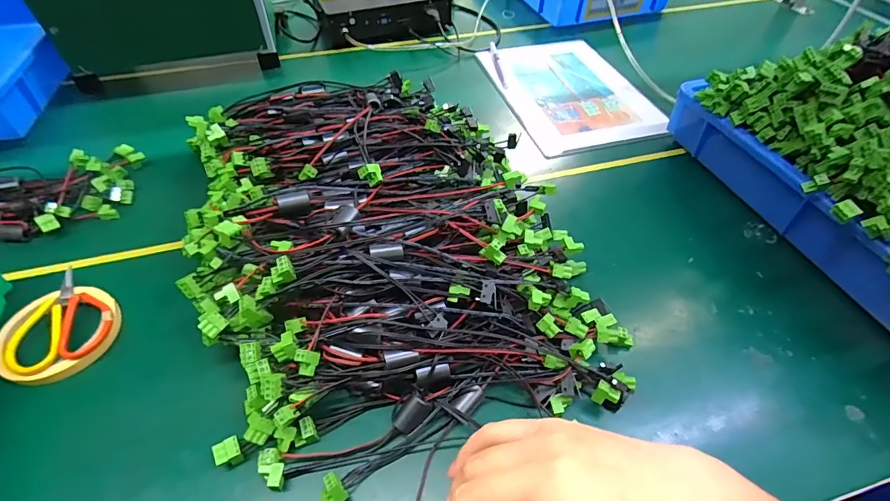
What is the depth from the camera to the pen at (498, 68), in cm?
74.1
